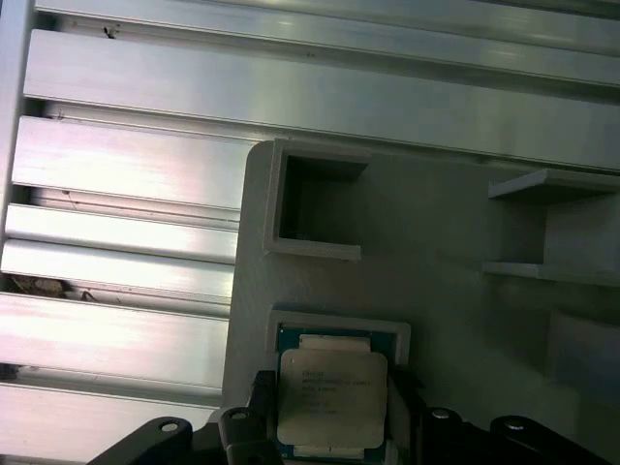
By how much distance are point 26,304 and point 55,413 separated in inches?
1.98

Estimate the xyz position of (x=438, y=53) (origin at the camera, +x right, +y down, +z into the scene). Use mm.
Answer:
(60, -85, 175)

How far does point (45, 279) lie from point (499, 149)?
0.216 m

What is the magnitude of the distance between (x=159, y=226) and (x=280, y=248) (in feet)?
0.236

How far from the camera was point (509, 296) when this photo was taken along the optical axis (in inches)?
6.60

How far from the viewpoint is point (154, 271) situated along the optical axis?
0.563 feet

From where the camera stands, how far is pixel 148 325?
0.171 metres

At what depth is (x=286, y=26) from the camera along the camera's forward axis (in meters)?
0.174

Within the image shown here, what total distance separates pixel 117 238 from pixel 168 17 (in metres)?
0.103

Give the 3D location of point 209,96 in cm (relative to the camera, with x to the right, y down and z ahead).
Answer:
(-4.5, -6.4, 17.3)

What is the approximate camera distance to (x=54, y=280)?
0.568 ft

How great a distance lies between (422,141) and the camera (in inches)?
6.86

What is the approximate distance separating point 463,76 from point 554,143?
5.2 cm

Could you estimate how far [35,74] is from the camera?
17.0 centimetres

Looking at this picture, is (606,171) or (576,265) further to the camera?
(606,171)

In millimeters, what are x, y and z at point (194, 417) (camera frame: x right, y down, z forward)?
(-50, 79, 168)

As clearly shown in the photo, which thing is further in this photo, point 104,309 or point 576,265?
point 104,309

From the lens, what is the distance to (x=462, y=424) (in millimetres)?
107

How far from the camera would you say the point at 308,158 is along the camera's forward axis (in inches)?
5.35

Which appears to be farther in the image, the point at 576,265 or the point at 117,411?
the point at 117,411
